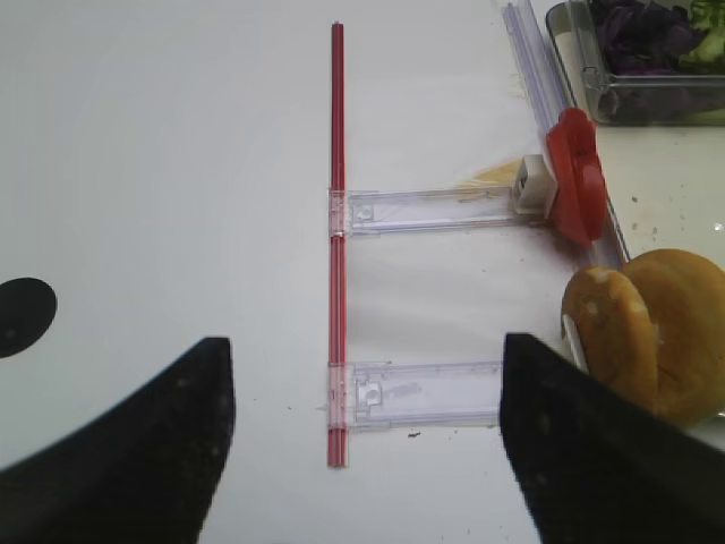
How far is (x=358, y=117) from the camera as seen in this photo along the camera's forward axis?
1.512 ft

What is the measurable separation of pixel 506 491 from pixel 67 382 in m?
0.270

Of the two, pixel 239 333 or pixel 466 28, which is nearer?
pixel 239 333

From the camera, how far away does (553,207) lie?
367mm

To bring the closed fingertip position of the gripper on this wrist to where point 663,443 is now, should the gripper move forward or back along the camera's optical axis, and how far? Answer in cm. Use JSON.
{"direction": "back", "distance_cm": 4.7}

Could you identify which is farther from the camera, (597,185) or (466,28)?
(466,28)

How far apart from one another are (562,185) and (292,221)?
186 mm

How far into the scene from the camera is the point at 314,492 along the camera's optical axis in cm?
30.5

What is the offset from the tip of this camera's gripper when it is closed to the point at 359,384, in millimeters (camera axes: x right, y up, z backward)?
(-4, -56, -215)

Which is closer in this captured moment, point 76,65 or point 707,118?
point 707,118

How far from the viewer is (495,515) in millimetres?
294

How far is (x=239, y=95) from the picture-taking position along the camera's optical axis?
19.04 inches

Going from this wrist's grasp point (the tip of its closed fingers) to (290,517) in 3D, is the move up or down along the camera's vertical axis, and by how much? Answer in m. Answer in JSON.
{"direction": "down", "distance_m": 0.117}

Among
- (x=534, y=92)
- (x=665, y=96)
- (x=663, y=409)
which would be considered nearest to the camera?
(x=663, y=409)

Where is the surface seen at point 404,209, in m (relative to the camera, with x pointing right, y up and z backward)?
(0.030, 0.027, -0.406)

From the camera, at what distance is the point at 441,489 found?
30.3 centimetres

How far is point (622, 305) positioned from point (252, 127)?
0.320 meters

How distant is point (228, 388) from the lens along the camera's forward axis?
0.115 meters

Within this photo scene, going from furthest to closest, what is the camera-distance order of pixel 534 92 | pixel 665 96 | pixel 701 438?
pixel 534 92
pixel 665 96
pixel 701 438

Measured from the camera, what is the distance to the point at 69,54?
52.7 centimetres

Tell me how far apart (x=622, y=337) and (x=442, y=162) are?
0.212 metres

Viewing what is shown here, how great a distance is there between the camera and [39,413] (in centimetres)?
33.9

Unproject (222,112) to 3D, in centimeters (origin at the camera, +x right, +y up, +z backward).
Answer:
(-12.0, 11.3, -47.3)

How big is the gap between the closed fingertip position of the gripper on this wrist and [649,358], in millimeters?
178

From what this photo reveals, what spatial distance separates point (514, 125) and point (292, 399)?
0.273 metres

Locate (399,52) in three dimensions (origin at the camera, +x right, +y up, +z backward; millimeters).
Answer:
(32, 174, -502)

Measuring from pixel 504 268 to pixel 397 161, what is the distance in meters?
0.121
